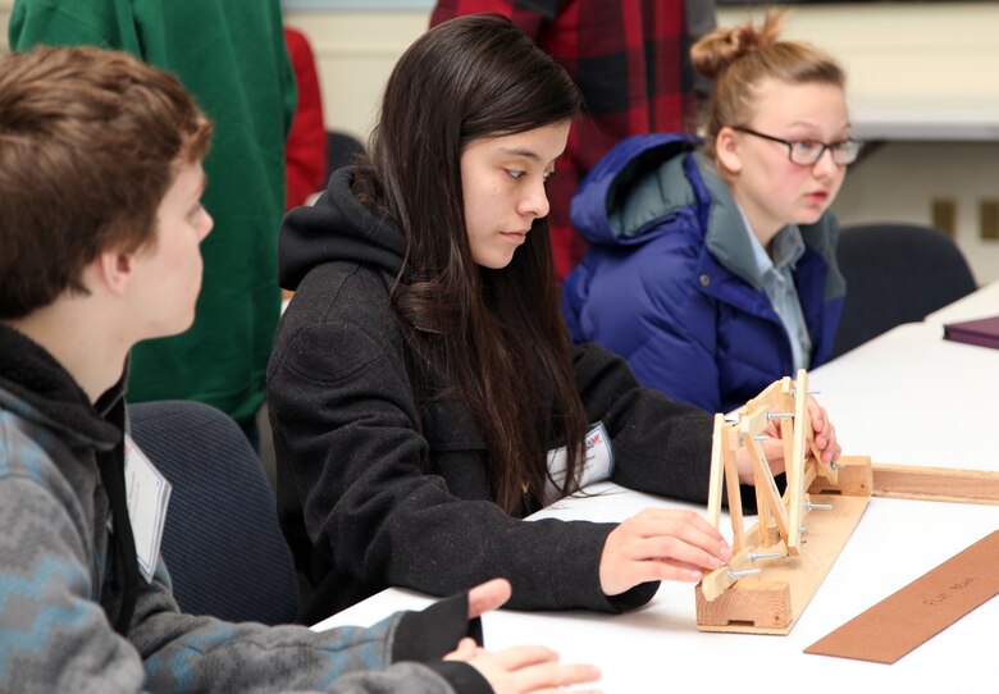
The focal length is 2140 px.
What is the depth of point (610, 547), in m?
1.656
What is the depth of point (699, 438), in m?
1.963
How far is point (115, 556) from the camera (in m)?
1.499
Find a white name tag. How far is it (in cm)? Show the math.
Position in the image: (145, 506)
Endpoints: (131, 437), (151, 579)
Span in the image = sqrt((151 - 131)^2 + (579 - 437)^2) = 143 px
True span: about 10.6 cm
Distance = focal length * true span / span in the image = 2140 * 10.6 / 143 = 158.6 cm
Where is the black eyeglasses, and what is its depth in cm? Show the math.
Position in the image: (813, 149)
Endpoints: (731, 128), (858, 155)
Span in the image = sqrt((858 - 731)^2 + (155 - 128)^2) = 130 px
True span: about 14.8 cm
Distance = focal length * true span / span in the image = 2140 * 14.8 / 130 = 243.6 cm
